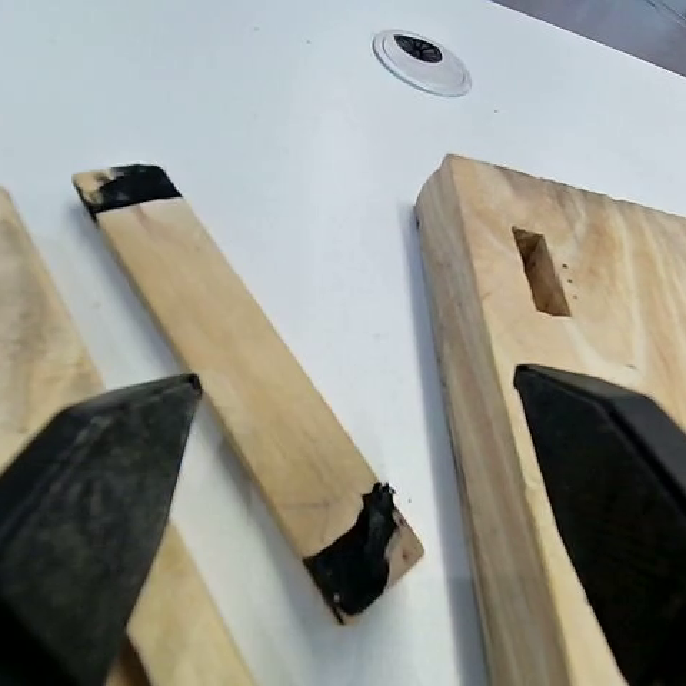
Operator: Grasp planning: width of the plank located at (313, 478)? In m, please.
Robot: It's about 0.030 m across.
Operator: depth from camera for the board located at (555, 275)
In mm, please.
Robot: Around 172 mm.
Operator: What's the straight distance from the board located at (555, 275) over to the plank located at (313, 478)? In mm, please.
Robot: That's roughly 126 mm.
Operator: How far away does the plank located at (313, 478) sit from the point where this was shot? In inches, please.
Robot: Roughly 4.7 in from the viewpoint.
